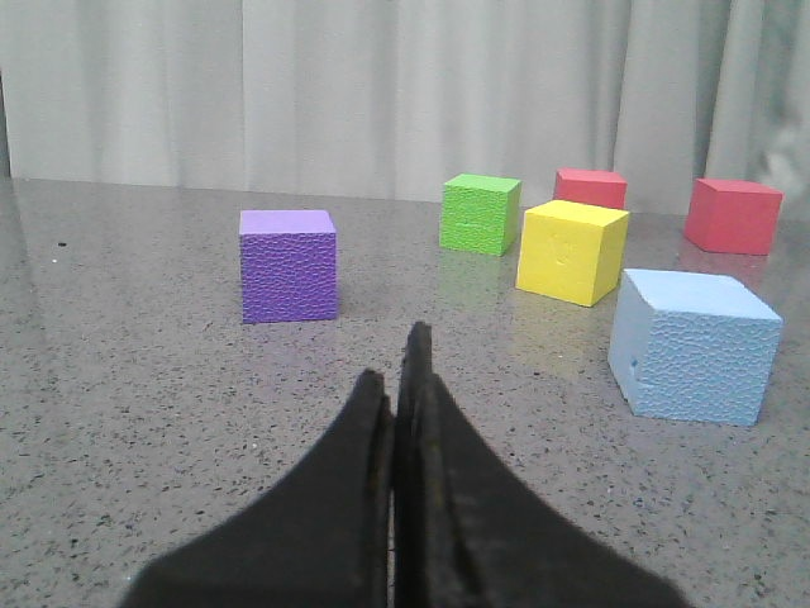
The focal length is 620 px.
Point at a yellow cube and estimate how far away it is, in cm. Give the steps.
Pixel: (572, 241)
Edges: (522, 244), (621, 260)
Apparent size = √((621 - 522)² + (260 - 244)²) = 100 px
Actual size ≈ 7.8 cm
Depth = focal length · actual size / apparent size = 620 · 7.8 / 100 = 48.4 cm
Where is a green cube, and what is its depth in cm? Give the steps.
Pixel: (479, 208)
Edges: (476, 251), (484, 176)
Apparent size = √((484 - 476)² + (251 - 176)²) = 75 px
Actual size ≈ 7.2 cm
Depth = focal length · actual size / apparent size = 620 · 7.2 / 75 = 59.5 cm
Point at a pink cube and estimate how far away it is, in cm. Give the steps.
Pixel: (603, 189)
Edges: (555, 182), (625, 191)
Apparent size = √((625 - 555)² + (191 - 182)²) = 71 px
Actual size ≈ 6.7 cm
Depth = focal length · actual size / apparent size = 620 · 6.7 / 71 = 58.5 cm
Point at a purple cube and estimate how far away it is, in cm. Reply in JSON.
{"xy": [287, 246], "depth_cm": 38.9}
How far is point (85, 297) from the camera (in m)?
0.43
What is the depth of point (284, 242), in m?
0.39
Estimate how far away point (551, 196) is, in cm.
75.9
